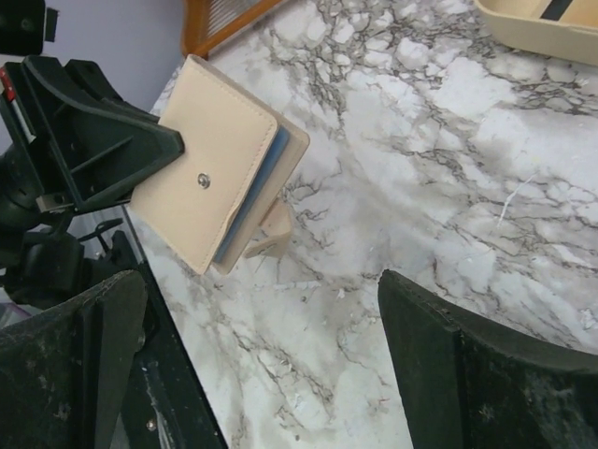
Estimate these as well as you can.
The distance between the lens and the light blue credit card at (254,190) is 219 millimetres.
The offset in depth of the spot at pixel (159,405) relative to the spot at pixel (68,399) is 338 millimetres.
From the camera's viewpoint, the farther of the spot at pixel (181,203) and the spot at pixel (333,412) is the spot at pixel (333,412).
The distance between the lens and the spot at pixel (545,361) is 67 millimetres.
